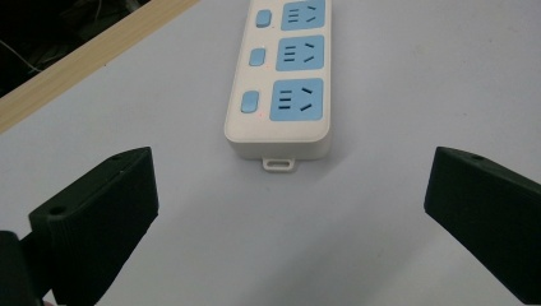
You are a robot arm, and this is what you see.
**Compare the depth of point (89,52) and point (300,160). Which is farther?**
Point (89,52).

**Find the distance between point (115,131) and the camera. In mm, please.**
247 mm.

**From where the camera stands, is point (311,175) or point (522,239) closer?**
Point (522,239).

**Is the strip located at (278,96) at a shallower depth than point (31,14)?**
Yes.

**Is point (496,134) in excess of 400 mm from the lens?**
No.

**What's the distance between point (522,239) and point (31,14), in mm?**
1725 mm.

